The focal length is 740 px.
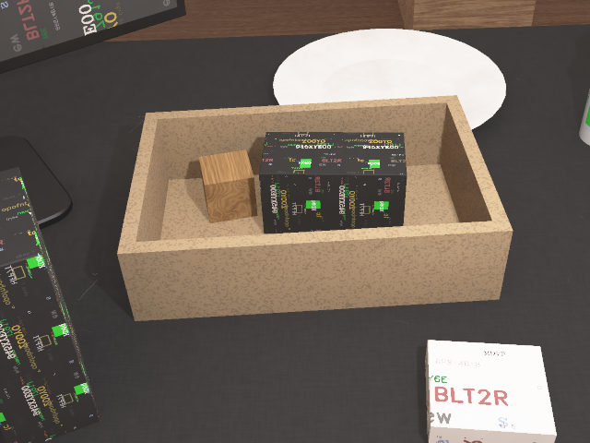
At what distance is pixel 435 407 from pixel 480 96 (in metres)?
0.437

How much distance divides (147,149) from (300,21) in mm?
2068

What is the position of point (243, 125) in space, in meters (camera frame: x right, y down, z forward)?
(-0.049, -0.092, 0.710)

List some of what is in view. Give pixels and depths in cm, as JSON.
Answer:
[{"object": "cube", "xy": [229, 185], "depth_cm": 67.0}, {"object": "box", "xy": [332, 181], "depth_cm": 63.4}, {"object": "plate", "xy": [391, 71], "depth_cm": 89.7}]

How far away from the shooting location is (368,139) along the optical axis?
66.6 centimetres

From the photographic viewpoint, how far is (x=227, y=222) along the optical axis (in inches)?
27.30

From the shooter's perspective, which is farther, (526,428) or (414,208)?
(414,208)

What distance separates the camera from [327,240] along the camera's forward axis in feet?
1.840

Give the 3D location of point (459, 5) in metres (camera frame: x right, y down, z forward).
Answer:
(0.512, -0.673, 2.304)

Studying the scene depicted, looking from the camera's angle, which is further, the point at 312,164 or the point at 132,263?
the point at 312,164

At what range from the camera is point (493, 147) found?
77.5 cm

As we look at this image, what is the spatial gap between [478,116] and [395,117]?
5.04 inches

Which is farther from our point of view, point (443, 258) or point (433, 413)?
point (443, 258)

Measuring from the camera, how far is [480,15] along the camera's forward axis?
232.6 cm

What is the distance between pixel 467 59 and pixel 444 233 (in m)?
0.401

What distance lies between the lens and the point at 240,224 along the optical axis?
0.691 metres

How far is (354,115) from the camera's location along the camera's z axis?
709 millimetres

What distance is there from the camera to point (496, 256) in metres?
0.578
